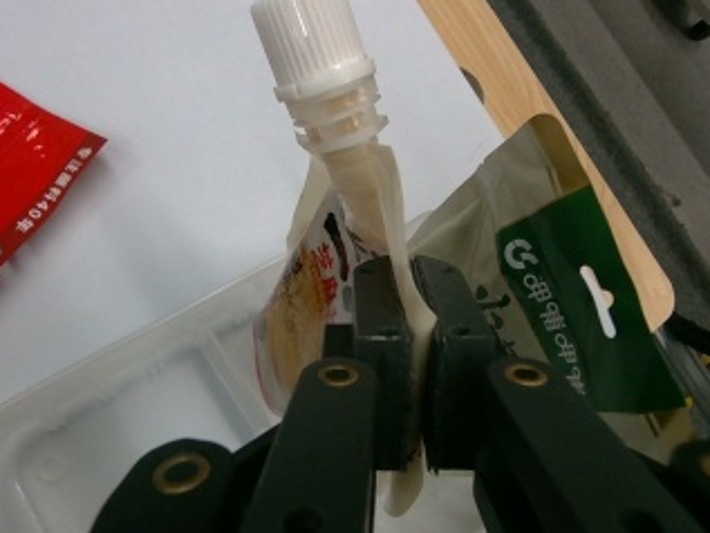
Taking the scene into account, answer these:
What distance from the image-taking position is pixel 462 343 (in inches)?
3.01

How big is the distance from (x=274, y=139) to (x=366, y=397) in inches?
10.55

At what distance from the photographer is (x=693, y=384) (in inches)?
44.71

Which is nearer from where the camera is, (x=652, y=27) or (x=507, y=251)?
(x=507, y=251)

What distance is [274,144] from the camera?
309mm

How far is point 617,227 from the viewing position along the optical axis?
403 millimetres

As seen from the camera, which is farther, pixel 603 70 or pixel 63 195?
pixel 603 70

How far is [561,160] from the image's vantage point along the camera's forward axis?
158 millimetres

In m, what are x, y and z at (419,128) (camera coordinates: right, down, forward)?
(0.046, -0.098, 0.346)

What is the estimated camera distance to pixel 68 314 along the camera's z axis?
9.83 inches

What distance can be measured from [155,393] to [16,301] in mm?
83

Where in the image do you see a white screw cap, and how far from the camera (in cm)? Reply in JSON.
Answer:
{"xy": [314, 50], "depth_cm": 8.0}

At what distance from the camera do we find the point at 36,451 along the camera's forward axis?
230 millimetres

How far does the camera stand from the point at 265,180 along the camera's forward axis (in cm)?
30.1

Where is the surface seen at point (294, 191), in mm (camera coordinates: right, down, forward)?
(-38, -47, 305)

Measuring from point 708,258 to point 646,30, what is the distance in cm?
71.2

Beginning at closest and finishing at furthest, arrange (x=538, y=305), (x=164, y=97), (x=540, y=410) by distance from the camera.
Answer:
1. (x=540, y=410)
2. (x=538, y=305)
3. (x=164, y=97)

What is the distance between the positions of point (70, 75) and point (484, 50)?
1.029 ft
